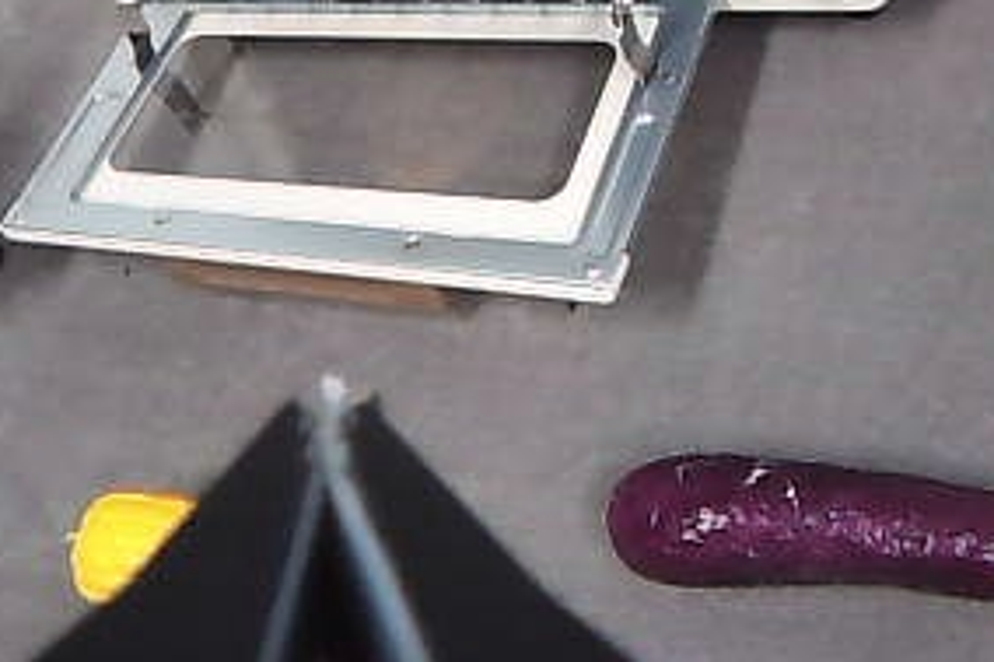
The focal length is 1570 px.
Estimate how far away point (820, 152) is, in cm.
62.1
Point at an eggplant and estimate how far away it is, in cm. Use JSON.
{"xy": [705, 520], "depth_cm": 50.1}
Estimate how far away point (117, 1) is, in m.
0.772
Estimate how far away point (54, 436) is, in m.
0.673
